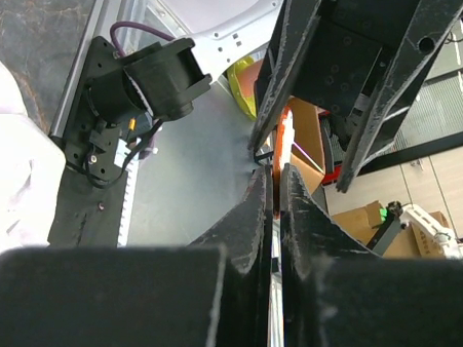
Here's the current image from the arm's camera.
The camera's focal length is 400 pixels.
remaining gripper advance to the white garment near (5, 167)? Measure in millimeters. It's 113 millimeters.
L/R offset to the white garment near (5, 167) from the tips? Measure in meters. Close to 0.249 meters to the left.
